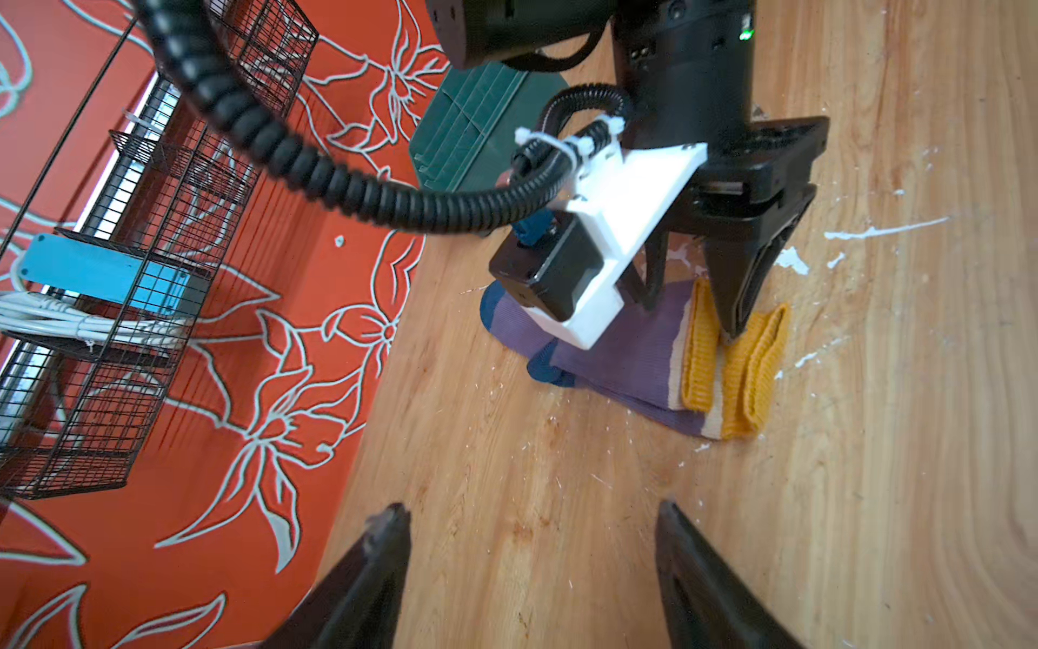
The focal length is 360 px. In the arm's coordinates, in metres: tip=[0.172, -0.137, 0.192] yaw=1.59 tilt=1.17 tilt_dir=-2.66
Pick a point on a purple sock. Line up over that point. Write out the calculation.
Purple sock: pixel (629, 368)
Going straight down, the gripper lands at: (756, 524)
Error right in the image ≈ -0.059 m
Error up in the image ≈ 0.102 m
Image right, in the arm's axes = (cos(yaw), sin(yaw)) = (cos(1.59), sin(1.59)) = (-0.019, 1.000)
Image up, in the arm's axes = (-sin(yaw), cos(yaw)) = (-1.000, -0.019)
Move = error right × image right + error up × image up = -0.059 × (-0.019, 1.000) + 0.102 × (-1.000, -0.019) = (-0.101, -0.061) m
Goal = tip + move = (0.172, -0.137) + (-0.101, -0.061) = (0.071, -0.198) m
Length of the move = √((-0.101)² + (-0.061)²) = 0.118 m
Already lined up (within 0.02 m)? 0.118 ≥ 0.02, so no
